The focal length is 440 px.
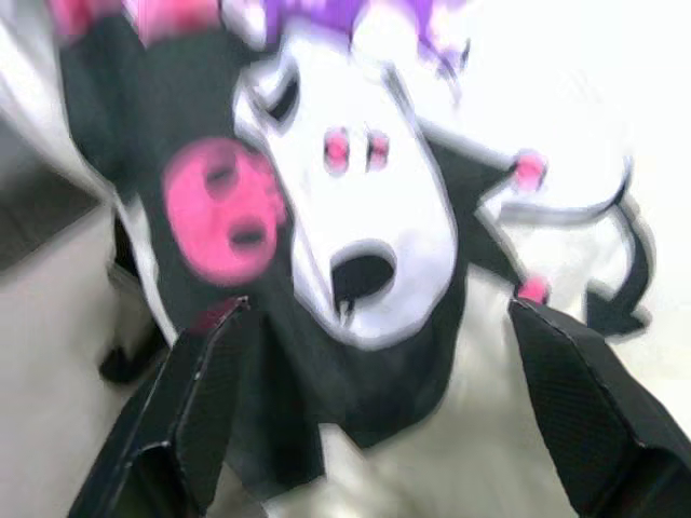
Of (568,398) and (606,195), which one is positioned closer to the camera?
(568,398)

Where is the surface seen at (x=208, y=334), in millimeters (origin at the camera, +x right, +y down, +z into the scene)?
(-26, 16, 85)

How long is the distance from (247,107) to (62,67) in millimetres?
72

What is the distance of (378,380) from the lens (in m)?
0.116

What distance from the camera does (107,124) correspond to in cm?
14.2

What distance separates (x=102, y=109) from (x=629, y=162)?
0.546 feet

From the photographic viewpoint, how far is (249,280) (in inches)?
4.86

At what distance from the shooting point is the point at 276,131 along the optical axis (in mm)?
130

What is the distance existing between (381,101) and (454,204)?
0.039 m

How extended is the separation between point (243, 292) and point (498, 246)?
7.3 cm

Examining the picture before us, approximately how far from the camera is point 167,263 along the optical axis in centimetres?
13.6

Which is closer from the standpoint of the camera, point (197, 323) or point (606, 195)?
point (197, 323)

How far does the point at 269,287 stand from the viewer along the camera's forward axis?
12.2 cm

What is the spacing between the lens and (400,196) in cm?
12.7

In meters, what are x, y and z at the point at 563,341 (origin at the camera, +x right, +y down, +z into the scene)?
(0.043, 0.018, 0.086)

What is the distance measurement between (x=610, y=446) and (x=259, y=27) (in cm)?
14.6

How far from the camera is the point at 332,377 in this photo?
0.116 metres

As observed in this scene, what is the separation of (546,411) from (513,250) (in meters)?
0.047

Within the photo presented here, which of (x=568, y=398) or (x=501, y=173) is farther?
(x=501, y=173)

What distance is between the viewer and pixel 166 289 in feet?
0.448

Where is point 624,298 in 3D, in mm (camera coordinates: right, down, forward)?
(77, 13, 121)
